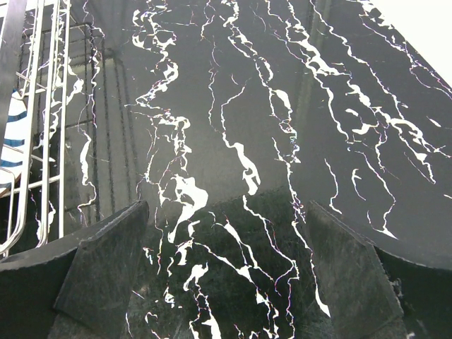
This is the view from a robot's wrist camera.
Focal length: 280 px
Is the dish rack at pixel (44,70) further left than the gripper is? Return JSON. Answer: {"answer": true}
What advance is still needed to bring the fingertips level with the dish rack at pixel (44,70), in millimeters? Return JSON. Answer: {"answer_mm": 222}
